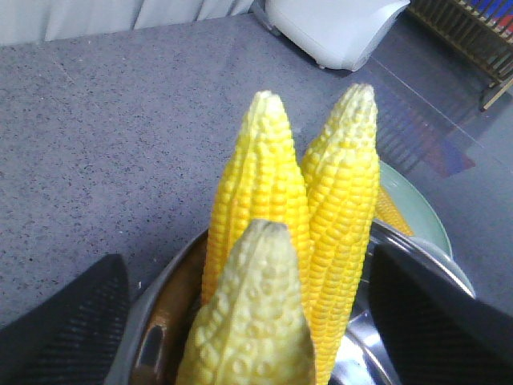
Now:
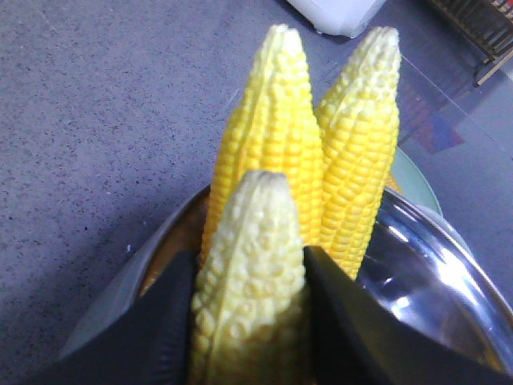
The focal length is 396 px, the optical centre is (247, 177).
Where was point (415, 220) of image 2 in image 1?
[408, 250]
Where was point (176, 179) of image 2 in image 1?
[185, 216]
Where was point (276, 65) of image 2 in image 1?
[260, 126]
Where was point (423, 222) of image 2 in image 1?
[416, 253]
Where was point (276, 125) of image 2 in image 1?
[263, 178]
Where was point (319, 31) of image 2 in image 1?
[322, 66]
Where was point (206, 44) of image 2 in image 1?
[213, 85]
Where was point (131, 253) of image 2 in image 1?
[141, 290]
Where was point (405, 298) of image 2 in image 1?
hidden
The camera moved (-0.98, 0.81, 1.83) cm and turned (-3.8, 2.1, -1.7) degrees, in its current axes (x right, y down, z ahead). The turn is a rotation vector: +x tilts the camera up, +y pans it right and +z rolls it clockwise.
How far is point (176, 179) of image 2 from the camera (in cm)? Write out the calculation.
Same point in image 1: (185, 216)
Lens distortion: small
Corrected for the turn = (185, 216) rotated by (3.8, -2.1, 1.7) degrees = (170, 188)
Parallax in y = 188 - 179 = 9 px, too small to triangulate
Depth ≈ 36.1 cm
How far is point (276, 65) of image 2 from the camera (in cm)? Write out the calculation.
Same point in image 1: (260, 126)
Lens distortion: small
Corrected for the turn = (260, 126) rotated by (3.8, -2.1, 1.7) degrees = (247, 99)
Parallax in y = 99 - 65 = 34 px
Pixels from centre = 99 - 177 = -78 px
Depth = (focal length * move down - pixels from centre * move ahead) / parallax = (396 * 0.81 - (-78) * 1.83) / 34 = (320.76 - (-142.74)) / 34 = 463.5 / 34 = 13.6 cm
